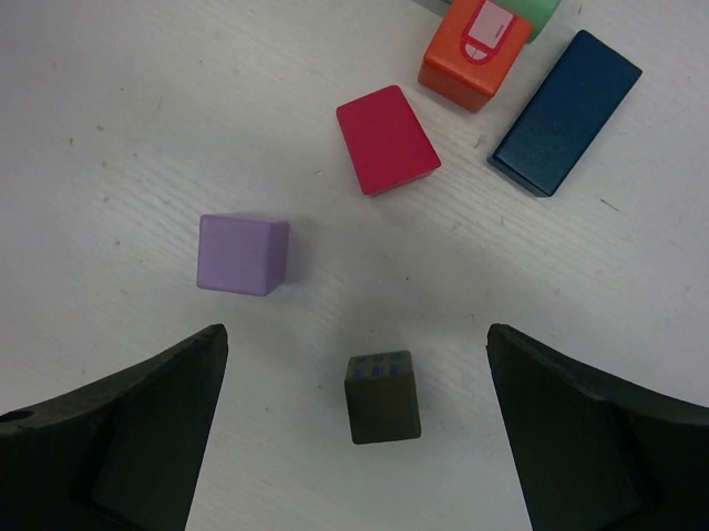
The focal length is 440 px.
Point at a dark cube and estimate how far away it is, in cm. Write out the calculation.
Position in the image: (380, 384)
Edges: (376, 354), (387, 441)
Apparent size = √((387 − 376)² + (441 − 354)²) = 88 px
True size ≈ 3.7 cm
Depth = focal length × true size ÷ apparent size = 440 × 3.7 ÷ 88 = 18.5 cm
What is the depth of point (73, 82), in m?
0.191
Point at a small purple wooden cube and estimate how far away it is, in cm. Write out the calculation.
Position in the image: (242, 251)
Edges: (239, 292), (245, 218)
Apparent size = √((245 − 239)² + (292 − 218)²) = 74 px
True size ≈ 2.9 cm
Depth = focal length × true size ÷ apparent size = 440 × 2.9 ÷ 74 = 17.2 cm
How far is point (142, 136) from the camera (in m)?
0.193
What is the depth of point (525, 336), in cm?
12.6
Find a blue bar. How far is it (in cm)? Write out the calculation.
Position in the image: (592, 77)
Edges: (518, 182), (612, 50)
Apparent size = √((612 − 518)² + (182 − 50)²) = 162 px
True size ≈ 6.0 cm
Depth = focal length × true size ÷ apparent size = 440 × 6.0 ÷ 162 = 16.3 cm
